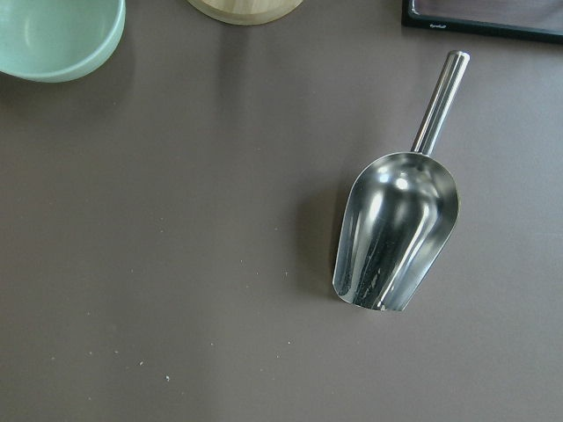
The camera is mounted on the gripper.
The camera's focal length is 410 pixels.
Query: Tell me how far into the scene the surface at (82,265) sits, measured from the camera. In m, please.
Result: Depth: 0.367 meters.
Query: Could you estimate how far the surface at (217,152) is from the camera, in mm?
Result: Around 383 millimeters.
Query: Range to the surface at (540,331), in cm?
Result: Estimated at 39.6 centimeters.
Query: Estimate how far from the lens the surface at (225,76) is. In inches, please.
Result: 15.3 inches from the camera.
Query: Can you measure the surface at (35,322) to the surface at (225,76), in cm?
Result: Best guess: 28.3 centimeters.
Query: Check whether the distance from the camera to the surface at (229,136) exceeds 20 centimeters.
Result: Yes.
